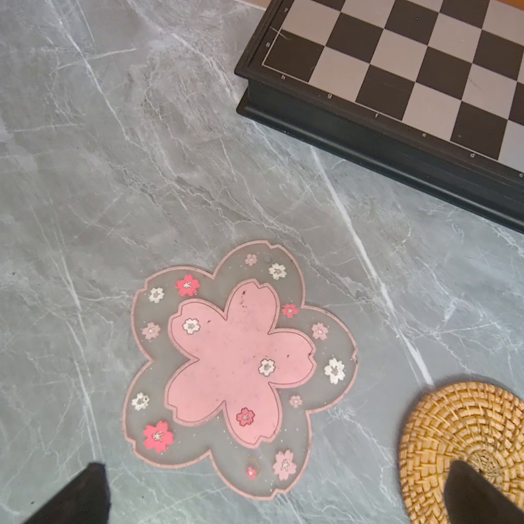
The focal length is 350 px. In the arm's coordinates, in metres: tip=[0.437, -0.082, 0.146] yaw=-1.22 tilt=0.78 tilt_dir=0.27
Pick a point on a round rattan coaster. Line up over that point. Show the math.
Round rattan coaster: pixel (470, 422)
Going straight down, the gripper lands at: (256, 439)
Error right in the picture ≈ 0.138 m
Error up in the picture ≈ 0.008 m
Picture right, in the arm's axes = (cos(yaw), sin(yaw)) = (cos(-1.22), sin(-1.22)) = (0.344, -0.939)
Picture up, in the arm's axes = (-sin(yaw), cos(yaw)) = (0.939, 0.344)
Move = error right × picture right + error up × picture up = 0.138 × (0.344, -0.939) + 0.008 × (0.939, 0.344) = (0.055, -0.127) m
New position = tip + move = (0.437, -0.082) + (0.055, -0.127) = (0.492, -0.209) m
Distance to move = √(0.055² + (-0.127)²) = 0.138 m
Lined up before the move (within 0.02 m)? 0.138 ≥ 0.02, so no
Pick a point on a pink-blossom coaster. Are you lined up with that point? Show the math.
Pink-blossom coaster: pixel (250, 356)
Going straight down, the gripper lands at: (256, 439)
Error right in the picture ≈ -0.005 m
Error up in the picture ≈ 0.049 m
Picture right, in the arm's axes = (cos(yaw), sin(yaw)) = (cos(-1.22), sin(-1.22)) = (0.344, -0.939)
Picture up, in the arm's axes = (-sin(yaw), cos(yaw)) = (0.939, 0.344)
Move = error right × picture right + error up × picture up = -0.005 × (0.344, -0.939) + 0.049 × (0.939, 0.344) = (0.044, 0.022) m
New position = tip + move = (0.437, -0.082) + (0.044, 0.022) = (0.481, -0.060) m
Distance to move = √(0.044² + 0.022²) = 0.049 m
Lined up (within 0.02 m)? 0.049 ≥ 0.02, so no
